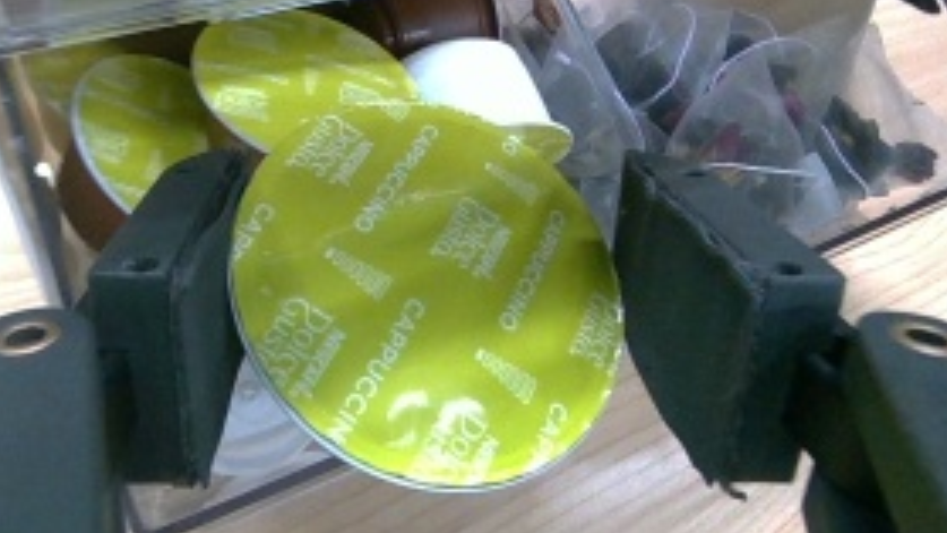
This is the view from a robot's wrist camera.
**Question:** Can you tell whether the green-lidded coffee capsule is broader than 0.03 m? Reply YES or NO.
**Answer:** YES

**Question:** I'd like the distance from the camera to the green-lidded coffee capsule.
**Answer:** 0.082 m

